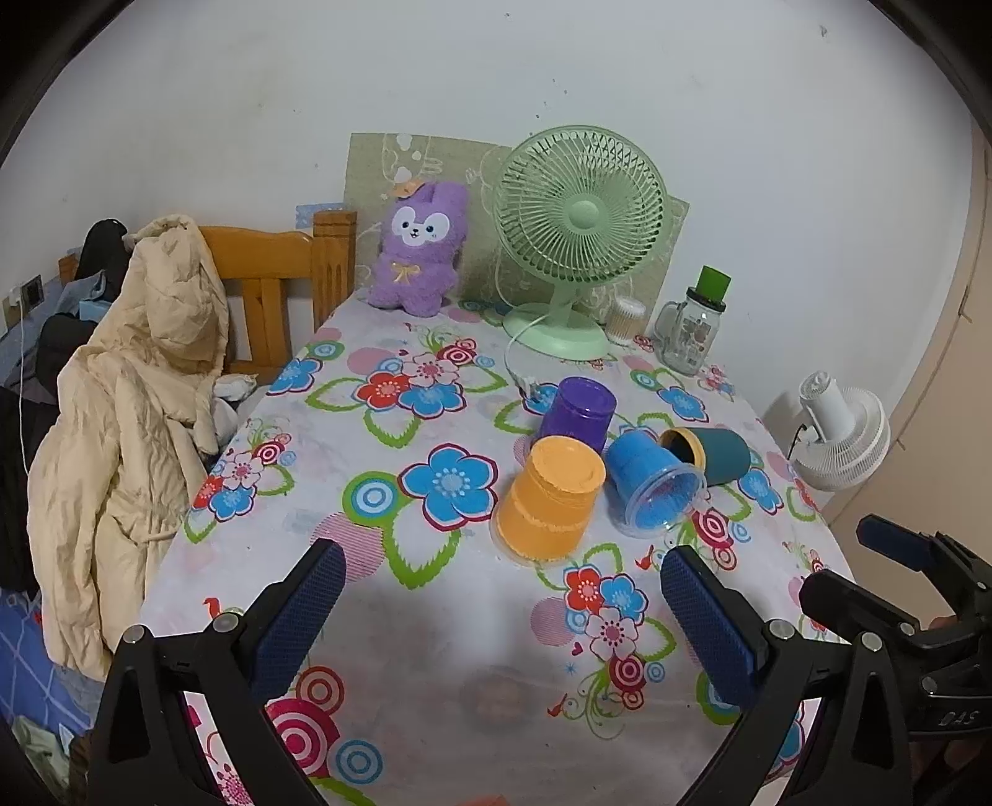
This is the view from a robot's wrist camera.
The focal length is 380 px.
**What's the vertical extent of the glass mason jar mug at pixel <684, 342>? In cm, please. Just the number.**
13

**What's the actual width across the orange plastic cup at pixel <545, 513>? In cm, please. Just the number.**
6

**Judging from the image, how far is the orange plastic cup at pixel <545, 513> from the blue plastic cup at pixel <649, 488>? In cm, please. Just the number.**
10

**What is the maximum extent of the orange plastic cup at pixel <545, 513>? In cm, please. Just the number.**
9

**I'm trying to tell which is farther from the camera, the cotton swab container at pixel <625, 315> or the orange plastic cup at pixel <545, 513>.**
cotton swab container

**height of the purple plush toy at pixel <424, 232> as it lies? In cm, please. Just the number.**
19

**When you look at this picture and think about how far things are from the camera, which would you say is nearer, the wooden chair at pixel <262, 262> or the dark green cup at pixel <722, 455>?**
dark green cup

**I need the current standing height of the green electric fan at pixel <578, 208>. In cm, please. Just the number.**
30

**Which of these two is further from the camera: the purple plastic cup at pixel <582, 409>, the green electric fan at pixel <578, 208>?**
green electric fan

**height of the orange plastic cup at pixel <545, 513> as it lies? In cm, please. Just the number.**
8

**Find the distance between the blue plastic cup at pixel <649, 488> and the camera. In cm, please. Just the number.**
29

